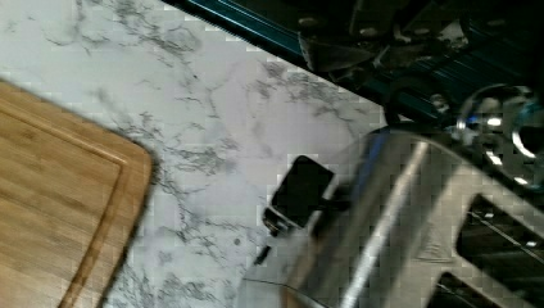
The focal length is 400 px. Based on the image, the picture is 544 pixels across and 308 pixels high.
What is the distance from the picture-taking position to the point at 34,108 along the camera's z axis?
34.2 cm

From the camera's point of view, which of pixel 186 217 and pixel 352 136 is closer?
pixel 186 217

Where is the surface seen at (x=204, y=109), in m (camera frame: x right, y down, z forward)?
(-0.074, -0.040, 0.396)

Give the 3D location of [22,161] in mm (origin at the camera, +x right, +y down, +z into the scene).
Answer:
(-211, 9, 327)

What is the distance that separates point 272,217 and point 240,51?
7.71 inches

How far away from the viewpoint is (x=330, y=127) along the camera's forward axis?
0.423 m

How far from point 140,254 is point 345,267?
0.695 feet

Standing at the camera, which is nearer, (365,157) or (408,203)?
(408,203)

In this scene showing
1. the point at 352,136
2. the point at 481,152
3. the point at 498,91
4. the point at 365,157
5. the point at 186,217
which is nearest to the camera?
the point at 365,157

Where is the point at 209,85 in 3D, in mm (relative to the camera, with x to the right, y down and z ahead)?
(-70, -66, 405)

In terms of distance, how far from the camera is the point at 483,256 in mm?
287

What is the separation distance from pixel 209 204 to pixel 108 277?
0.102 meters

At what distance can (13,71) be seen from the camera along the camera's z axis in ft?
1.195

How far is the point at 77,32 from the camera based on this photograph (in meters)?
0.390

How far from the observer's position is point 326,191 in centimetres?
23.6

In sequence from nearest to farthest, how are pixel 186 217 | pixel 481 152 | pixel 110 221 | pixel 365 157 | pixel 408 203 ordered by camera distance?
pixel 408 203, pixel 365 157, pixel 481 152, pixel 110 221, pixel 186 217

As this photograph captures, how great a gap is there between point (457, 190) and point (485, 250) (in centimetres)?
9.3

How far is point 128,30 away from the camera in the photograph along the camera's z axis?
40.3cm

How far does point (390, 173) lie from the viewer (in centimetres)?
22.2

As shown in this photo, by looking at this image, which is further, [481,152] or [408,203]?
[481,152]

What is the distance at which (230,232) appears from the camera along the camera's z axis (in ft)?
1.204

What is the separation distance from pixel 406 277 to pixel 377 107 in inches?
10.88

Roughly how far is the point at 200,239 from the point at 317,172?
0.558 feet
